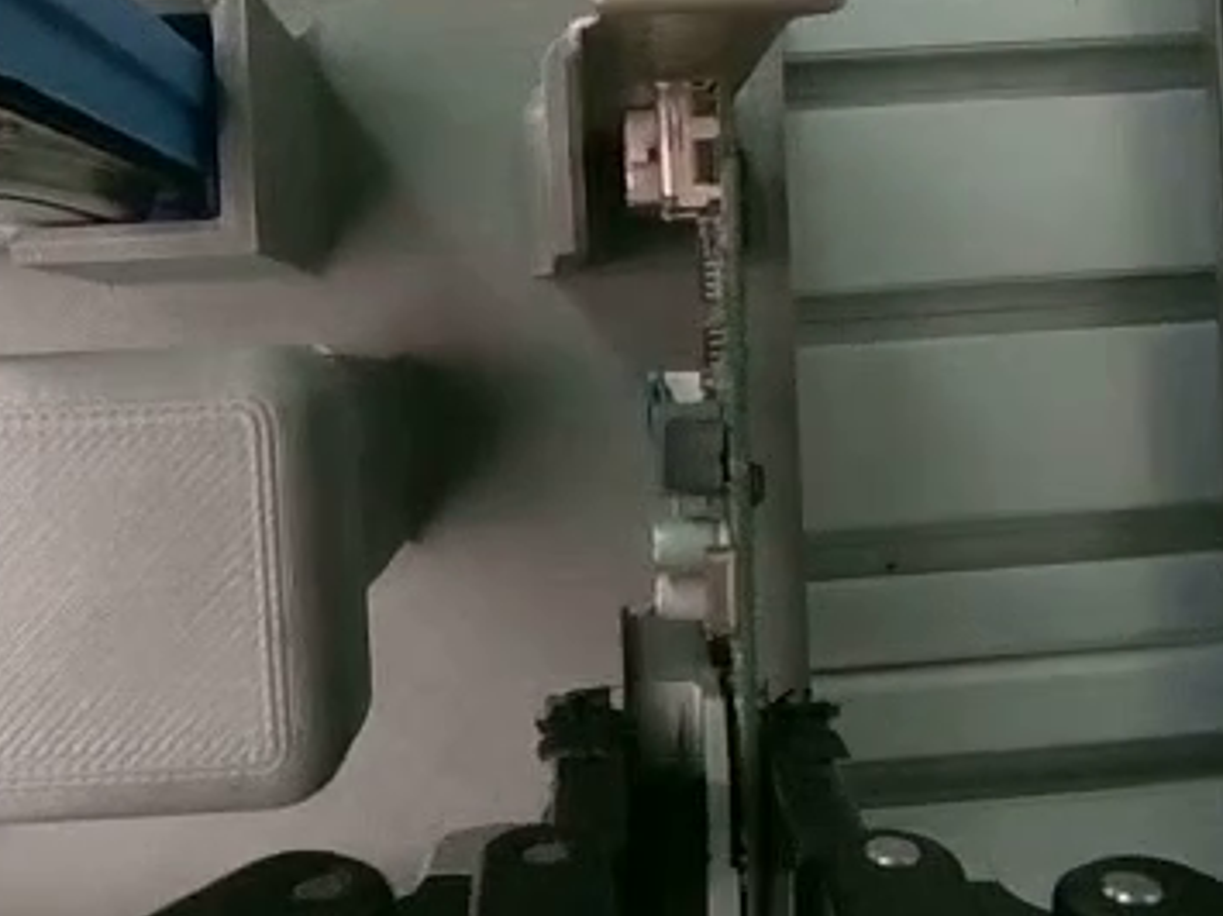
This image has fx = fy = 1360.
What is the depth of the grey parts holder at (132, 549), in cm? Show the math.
True size ≈ 2.8 cm
Edge pixels: (132, 352), (155, 809)
Size in pixels = √((155 − 132)² + (809 − 352)²) = 458 px
Depth = focal length × true size / size in pixels = 1360 × 2.8 / 458 = 8.3 cm
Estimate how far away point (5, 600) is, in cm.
8.0
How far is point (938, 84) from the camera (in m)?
0.23
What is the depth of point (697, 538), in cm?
15.0
